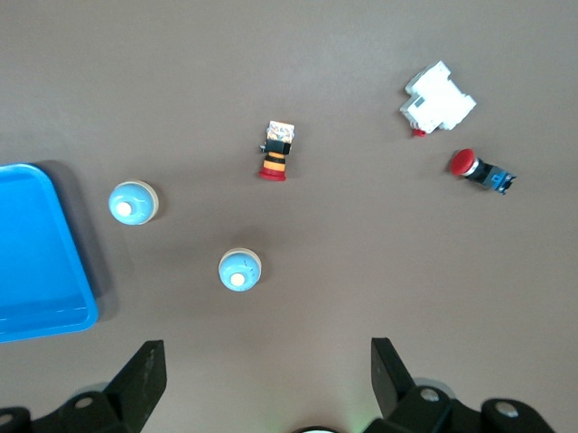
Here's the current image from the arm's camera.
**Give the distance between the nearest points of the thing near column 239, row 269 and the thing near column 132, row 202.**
11.2 centimeters

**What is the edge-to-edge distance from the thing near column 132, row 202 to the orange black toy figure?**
14.8 centimeters

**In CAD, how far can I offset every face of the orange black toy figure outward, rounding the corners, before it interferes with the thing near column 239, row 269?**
11.1 centimeters

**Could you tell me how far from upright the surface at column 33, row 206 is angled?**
88°

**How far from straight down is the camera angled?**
17°

